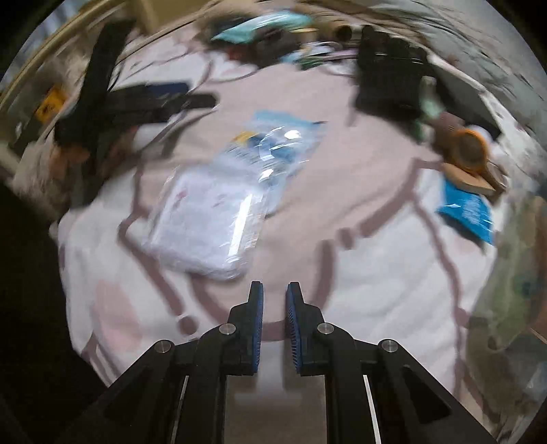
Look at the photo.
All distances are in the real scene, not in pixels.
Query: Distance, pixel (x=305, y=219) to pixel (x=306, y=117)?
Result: Pixel (x=306, y=117) lies at a distance from pixel (x=305, y=219) of about 4.2 inches.
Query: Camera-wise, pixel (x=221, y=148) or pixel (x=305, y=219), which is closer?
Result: Checking pixel (x=221, y=148) against pixel (x=305, y=219), the one with less depth is pixel (x=305, y=219).
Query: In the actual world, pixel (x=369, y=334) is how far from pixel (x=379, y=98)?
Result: The real-world distance between pixel (x=369, y=334) and pixel (x=379, y=98) is approximately 8.0 inches.
